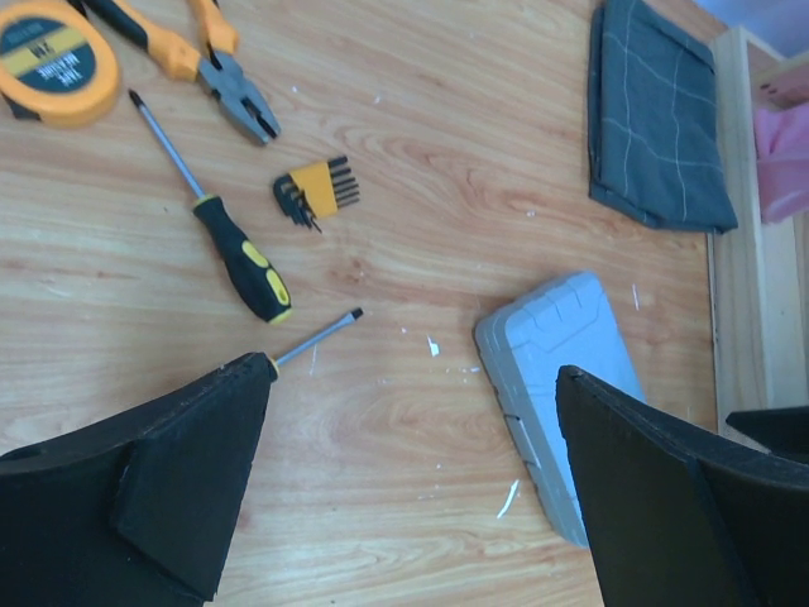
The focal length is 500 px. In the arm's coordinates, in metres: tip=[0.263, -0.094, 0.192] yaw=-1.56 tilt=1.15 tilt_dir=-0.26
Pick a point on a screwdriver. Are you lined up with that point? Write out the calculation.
Screwdriver: at (319, 337)
Where the gripper would land if lowered vertically: (262, 385)
Gap right in the image ~ 0.032 m
Gap up in the image ~ 0.033 m
Image right, in the arm's axes = (cos(yaw), sin(yaw)) = (cos(-1.56), sin(-1.56)) = (0.011, -1.000)
Image up, in the arm's axes = (-sin(yaw), cos(yaw)) = (1.000, 0.011)
Move = gap right * image right + gap up * image up = 0.032 * (0.011, -1.000) + 0.033 * (1.000, 0.011) = (0.033, -0.032) m
New position = tip + move = (0.263, -0.094) + (0.033, -0.032) = (0.296, -0.126) m
Length of the move = sqrt(0.033**2 + (-0.032)**2) = 0.046 m
Lined up (within 0.02 m)? 0.046 >= 0.02, so no
